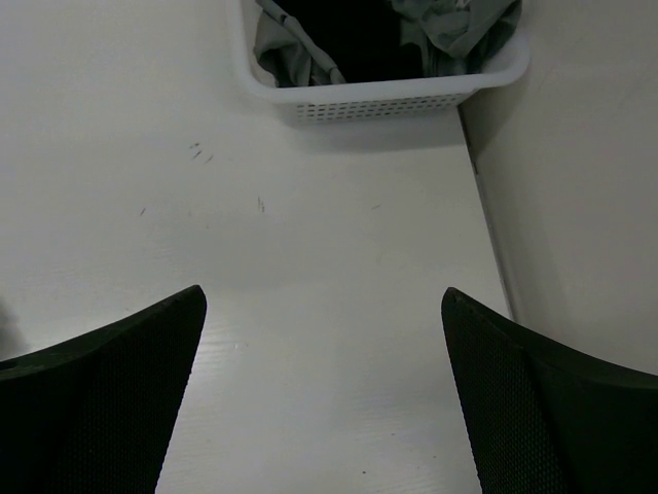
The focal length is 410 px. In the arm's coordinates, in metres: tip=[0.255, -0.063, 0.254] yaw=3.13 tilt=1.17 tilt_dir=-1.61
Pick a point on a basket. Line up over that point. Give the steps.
Basket: at (455, 86)
Where the gripper would land: (318, 339)
Error right in the image ≈ 0.116 m
Error up in the image ≈ 0.208 m
Image right, in the arm's axes = (cos(yaw), sin(yaw)) = (cos(3.13), sin(3.13)) = (-1.000, 0.012)
Image up, in the arm's axes = (-sin(yaw), cos(yaw)) = (-0.012, -1.000)
Move = error right * image right + error up * image up = 0.116 * (-1.000, 0.012) + 0.208 * (-0.012, -1.000) = (-0.118, -0.207) m
New position = tip + move = (0.255, -0.063) + (-0.118, -0.207) = (0.137, -0.270) m
Length of the move = sqrt((-0.118)^2 + (-0.207)^2) = 0.238 m
Lined up before the move (within 0.02 m)? 0.238 >= 0.02, so no
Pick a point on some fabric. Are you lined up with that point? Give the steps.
Fabric: at (284, 50)
Where the gripper would land: (318, 339)
Error right in the image ≈ -0.038 m
Error up in the image ≈ 0.268 m
Image right, in the arm's axes = (cos(yaw), sin(yaw)) = (cos(3.13), sin(3.13)) = (-1.000, 0.012)
Image up, in the arm's axes = (-sin(yaw), cos(yaw)) = (-0.012, -1.000)
Move = error right * image right + error up * image up = -0.038 * (-1.000, 0.012) + 0.268 * (-0.012, -1.000) = (0.035, -0.268) m
New position = tip + move = (0.255, -0.063) + (0.035, -0.268) = (0.290, -0.331) m
Length of the move = sqrt(0.035^2 + (-0.268)^2) = 0.270 m
Lined up (within 0.02 m)? 0.270 >= 0.02, so no
